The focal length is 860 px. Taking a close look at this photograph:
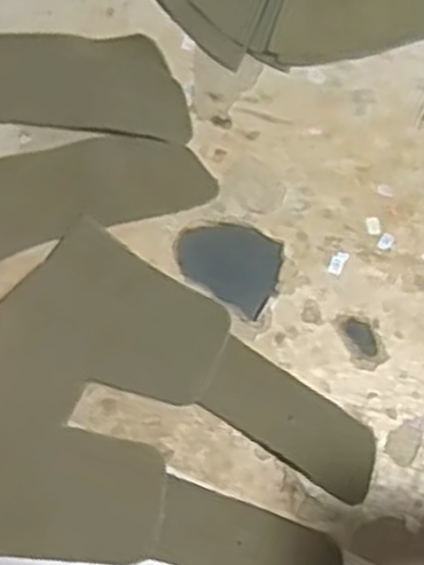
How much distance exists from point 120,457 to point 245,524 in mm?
52

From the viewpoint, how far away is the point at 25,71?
1.191 feet

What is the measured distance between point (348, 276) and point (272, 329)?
0.039 meters

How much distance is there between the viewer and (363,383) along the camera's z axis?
1.113 feet

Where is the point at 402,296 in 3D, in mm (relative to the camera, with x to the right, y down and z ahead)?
(76, 6, 353)

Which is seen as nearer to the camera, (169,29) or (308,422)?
(308,422)

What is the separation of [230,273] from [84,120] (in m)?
0.090

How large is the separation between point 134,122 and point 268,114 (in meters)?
0.057

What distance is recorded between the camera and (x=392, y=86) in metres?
0.382

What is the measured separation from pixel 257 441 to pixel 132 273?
0.082m

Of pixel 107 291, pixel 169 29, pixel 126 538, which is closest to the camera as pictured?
pixel 126 538

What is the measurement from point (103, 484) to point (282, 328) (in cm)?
9.2

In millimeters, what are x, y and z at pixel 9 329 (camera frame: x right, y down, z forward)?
(-78, 18, 326)

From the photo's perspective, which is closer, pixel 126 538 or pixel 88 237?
pixel 126 538

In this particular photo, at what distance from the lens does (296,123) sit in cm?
37.1

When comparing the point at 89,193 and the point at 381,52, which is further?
the point at 381,52

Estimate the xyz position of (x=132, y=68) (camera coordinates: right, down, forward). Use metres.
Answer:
(-0.034, -0.091, 0.368)

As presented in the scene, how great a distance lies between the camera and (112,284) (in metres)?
0.339

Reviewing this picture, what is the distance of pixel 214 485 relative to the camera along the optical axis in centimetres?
32.0

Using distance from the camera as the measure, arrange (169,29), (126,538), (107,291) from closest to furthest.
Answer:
(126,538), (107,291), (169,29)

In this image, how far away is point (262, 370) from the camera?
0.335 m

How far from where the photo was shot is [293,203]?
360mm

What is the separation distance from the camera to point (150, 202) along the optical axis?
13.91 inches
